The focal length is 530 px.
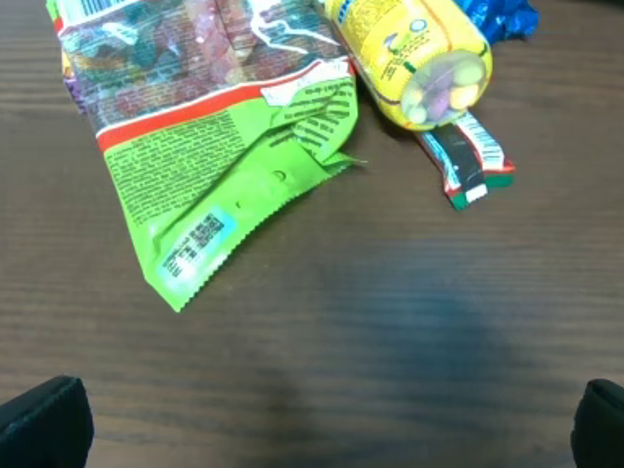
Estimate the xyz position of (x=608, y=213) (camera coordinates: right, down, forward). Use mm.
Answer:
(146, -10, 254)

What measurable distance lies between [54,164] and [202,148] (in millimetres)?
96

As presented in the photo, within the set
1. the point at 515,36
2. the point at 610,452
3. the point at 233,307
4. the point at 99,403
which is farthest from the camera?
the point at 515,36

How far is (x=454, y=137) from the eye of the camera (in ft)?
0.882

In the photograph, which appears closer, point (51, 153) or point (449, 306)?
point (449, 306)

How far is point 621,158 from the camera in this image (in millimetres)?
274

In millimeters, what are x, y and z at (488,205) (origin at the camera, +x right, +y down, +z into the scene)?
(88, -14, 259)

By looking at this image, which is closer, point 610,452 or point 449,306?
point 610,452

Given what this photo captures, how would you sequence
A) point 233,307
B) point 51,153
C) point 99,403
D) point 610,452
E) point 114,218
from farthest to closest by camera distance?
point 51,153
point 114,218
point 233,307
point 99,403
point 610,452

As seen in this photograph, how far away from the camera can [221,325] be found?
0.227 metres

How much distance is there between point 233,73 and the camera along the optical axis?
257 millimetres

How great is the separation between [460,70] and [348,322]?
0.123 meters

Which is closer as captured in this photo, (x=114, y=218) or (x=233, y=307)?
(x=233, y=307)

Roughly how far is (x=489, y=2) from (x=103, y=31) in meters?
0.214

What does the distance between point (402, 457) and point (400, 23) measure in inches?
7.04

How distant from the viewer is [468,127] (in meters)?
0.272

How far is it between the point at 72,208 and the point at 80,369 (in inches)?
3.42

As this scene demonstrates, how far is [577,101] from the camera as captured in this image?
11.85 inches

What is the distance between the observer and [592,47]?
1.079 feet

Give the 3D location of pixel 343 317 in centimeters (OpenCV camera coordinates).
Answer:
(1.4, 3.6, 22.8)

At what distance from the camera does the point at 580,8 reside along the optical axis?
0.354 meters

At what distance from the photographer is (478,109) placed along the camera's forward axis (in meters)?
0.299

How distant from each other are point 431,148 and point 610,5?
0.678 ft
